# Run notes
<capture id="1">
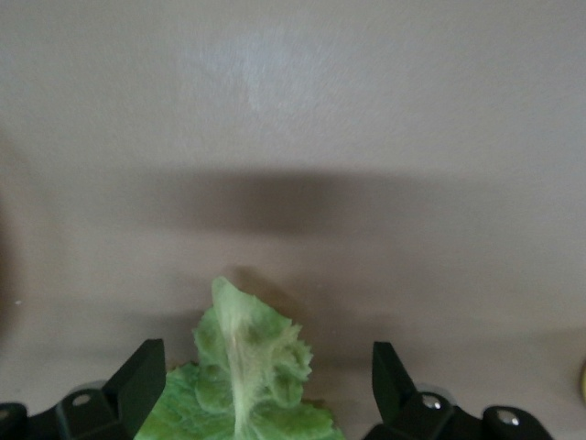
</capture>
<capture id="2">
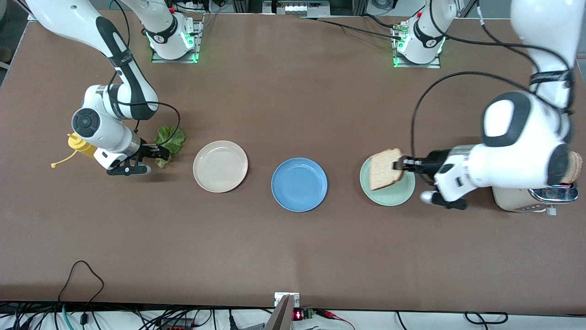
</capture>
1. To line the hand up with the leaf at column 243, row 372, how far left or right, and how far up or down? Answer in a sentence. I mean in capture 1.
Go 1.4 cm to the left and 1.1 cm down.
